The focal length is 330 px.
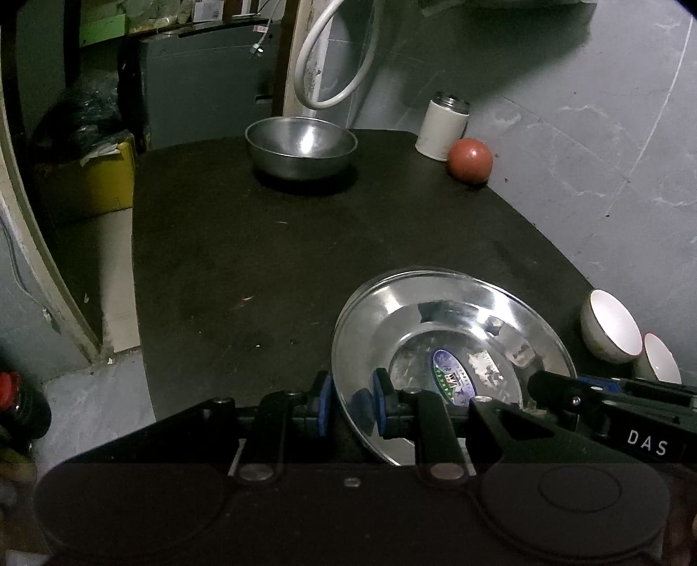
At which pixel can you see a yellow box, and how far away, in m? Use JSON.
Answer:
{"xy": [104, 173], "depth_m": 1.097}

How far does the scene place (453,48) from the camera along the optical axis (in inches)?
16.09

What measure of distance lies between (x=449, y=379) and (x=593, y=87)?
1.312 ft

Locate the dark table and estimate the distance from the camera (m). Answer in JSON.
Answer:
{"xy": [261, 243], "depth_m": 0.272}

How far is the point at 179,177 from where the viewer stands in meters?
0.322

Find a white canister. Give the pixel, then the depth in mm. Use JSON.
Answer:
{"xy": [442, 126], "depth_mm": 439}

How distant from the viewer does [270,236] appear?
28.1 cm

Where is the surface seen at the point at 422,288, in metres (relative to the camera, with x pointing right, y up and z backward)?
(0.049, 0.007, -0.221)

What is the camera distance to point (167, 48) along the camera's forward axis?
60.3 centimetres

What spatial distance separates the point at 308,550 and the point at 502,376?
198mm

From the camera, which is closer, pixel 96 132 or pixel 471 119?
pixel 471 119

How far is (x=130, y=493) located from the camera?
0.043 meters

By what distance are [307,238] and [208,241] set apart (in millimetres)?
88

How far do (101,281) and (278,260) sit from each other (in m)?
1.228

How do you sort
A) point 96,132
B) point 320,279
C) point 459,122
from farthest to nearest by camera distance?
point 96,132
point 459,122
point 320,279

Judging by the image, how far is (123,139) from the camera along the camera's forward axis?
3.478 ft

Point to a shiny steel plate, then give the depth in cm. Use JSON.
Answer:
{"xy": [458, 330], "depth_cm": 22.0}

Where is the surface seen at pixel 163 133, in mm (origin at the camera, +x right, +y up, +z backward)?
(-597, 524, -811)

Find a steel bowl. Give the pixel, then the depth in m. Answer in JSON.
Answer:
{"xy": [301, 145], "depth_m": 0.360}

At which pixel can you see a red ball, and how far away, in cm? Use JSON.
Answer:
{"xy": [471, 160], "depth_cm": 40.8}

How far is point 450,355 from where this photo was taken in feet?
0.688

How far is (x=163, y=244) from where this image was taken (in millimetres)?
250

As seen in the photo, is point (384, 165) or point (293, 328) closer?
point (293, 328)
